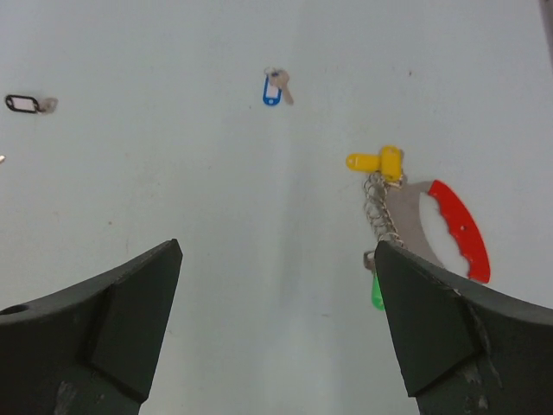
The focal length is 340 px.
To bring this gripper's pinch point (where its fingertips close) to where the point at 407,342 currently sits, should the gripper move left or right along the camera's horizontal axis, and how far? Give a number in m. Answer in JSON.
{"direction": "right", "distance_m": 0.044}

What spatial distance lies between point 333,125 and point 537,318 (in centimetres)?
35.4

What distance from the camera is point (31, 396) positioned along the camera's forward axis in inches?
2.54

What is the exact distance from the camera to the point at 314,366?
328mm

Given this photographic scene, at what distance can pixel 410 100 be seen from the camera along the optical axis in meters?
0.400

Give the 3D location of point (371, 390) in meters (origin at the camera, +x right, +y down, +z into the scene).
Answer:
(0.087, 0.172, 0.319)

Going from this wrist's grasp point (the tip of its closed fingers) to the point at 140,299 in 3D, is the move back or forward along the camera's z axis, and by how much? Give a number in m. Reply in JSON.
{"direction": "back", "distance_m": 0.043}

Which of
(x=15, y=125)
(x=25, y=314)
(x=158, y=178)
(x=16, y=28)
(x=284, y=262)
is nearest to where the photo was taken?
(x=25, y=314)

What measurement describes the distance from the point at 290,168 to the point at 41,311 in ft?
1.073

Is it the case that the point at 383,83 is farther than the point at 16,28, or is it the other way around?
the point at 16,28

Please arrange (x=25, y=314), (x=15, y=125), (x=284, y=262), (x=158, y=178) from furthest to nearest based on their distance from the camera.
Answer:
(x=15, y=125) > (x=158, y=178) > (x=284, y=262) > (x=25, y=314)

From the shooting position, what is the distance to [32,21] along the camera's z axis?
1.551 feet

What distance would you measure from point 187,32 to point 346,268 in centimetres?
36.8

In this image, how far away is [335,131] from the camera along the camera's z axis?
15.57 inches

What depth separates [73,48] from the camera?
455mm

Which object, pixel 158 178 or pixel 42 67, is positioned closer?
pixel 158 178

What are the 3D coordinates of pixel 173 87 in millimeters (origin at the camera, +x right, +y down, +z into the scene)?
(-136, -155, 427)

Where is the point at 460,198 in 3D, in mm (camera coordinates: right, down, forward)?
(195, -12, 364)

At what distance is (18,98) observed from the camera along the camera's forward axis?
0.428m

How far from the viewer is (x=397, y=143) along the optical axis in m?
0.386

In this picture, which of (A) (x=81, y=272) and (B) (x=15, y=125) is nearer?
(A) (x=81, y=272)

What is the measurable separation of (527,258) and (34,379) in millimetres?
410

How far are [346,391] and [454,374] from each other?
27.2cm

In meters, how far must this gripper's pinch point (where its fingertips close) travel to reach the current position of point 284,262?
0.212

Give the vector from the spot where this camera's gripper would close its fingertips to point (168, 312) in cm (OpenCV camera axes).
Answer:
(-4.3, 2.3, -1.8)

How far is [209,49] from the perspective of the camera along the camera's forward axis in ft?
1.442

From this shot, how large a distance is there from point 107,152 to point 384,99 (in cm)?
34.0
